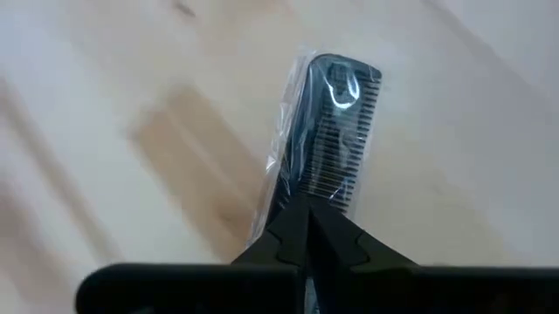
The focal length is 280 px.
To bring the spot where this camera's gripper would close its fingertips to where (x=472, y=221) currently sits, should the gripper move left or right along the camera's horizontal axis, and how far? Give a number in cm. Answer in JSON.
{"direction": "right", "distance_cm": 5.3}

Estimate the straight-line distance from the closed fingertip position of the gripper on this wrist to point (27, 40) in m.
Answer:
0.126

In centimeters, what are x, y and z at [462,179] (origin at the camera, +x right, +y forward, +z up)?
(6.1, 9.4, -0.7)

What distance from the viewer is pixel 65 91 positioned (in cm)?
10.8

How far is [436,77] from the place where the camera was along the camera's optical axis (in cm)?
9.6

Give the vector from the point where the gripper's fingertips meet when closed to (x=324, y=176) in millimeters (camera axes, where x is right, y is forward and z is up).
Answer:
(5, -13, 12)

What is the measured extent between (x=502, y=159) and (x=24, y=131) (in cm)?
17.3

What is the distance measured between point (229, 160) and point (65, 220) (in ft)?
0.220

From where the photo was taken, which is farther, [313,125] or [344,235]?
[313,125]

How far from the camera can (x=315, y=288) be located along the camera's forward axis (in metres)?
0.089

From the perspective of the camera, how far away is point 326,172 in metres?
0.097

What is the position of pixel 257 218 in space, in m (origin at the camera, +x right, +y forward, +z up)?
(-0.008, 0.099, -0.021)

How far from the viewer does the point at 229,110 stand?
0.335 feet

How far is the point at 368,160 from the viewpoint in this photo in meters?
0.095

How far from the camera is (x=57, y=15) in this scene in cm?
10.9

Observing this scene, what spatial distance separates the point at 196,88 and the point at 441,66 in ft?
0.283

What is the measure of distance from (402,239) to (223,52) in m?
0.090

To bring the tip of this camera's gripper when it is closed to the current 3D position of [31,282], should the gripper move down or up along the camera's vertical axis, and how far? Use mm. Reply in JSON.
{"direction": "down", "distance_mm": 29}

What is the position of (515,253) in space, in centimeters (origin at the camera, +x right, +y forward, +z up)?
(7.7, 9.2, -3.1)

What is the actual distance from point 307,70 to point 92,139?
0.084 metres

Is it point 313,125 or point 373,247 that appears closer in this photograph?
point 373,247

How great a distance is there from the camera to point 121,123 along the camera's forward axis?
105 mm

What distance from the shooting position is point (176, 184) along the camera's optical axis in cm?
10.3

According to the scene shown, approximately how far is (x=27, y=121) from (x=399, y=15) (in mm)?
144
